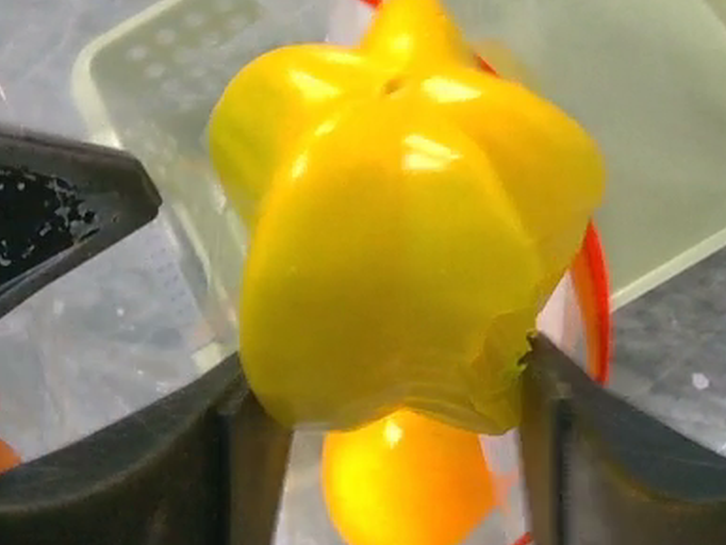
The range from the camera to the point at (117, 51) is 32.9 cm.
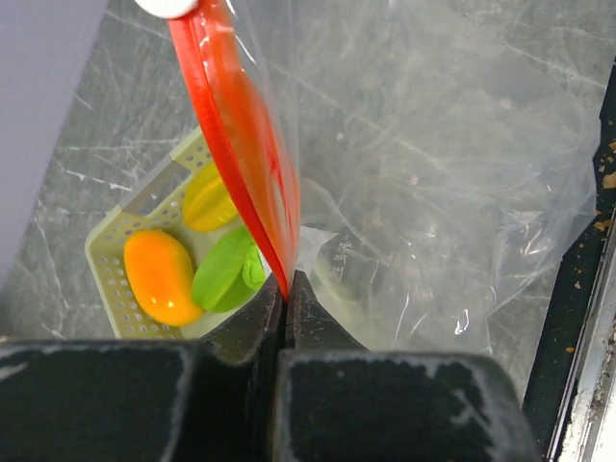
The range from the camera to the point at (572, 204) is 30.6 cm.
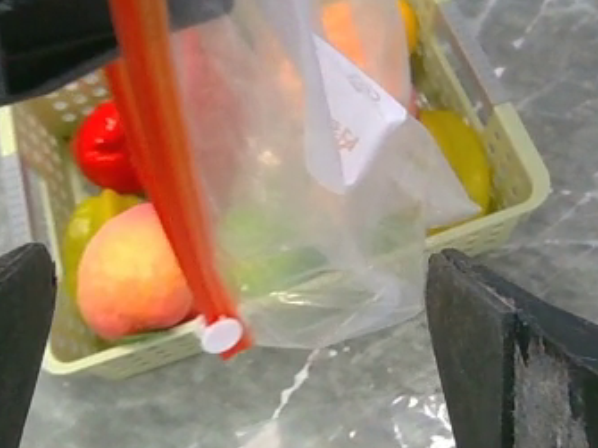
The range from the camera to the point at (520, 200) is 40.0 cm.
